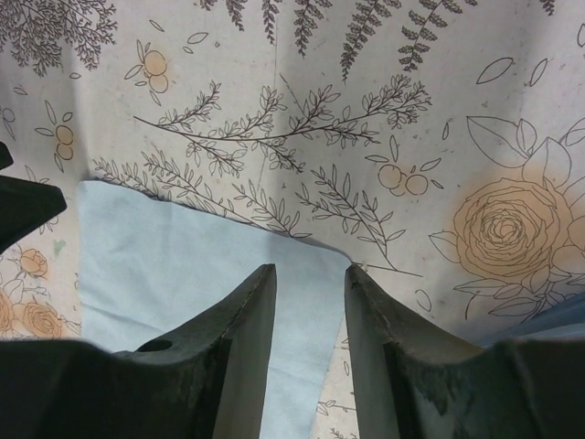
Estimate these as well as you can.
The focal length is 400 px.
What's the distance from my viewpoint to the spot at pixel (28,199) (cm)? 15.9cm
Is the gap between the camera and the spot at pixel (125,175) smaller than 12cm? no
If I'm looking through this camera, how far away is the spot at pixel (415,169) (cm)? 14.7cm
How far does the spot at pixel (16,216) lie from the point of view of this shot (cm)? 15.9cm
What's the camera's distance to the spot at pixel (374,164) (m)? 0.151m
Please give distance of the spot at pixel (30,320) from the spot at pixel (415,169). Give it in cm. 23.6cm
